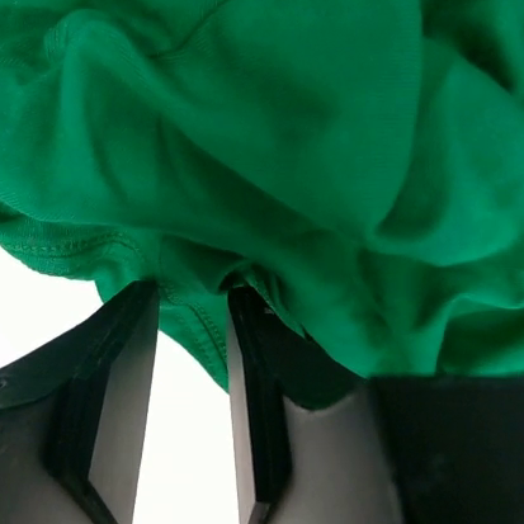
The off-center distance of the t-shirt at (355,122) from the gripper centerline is 3.2 cm to the right.
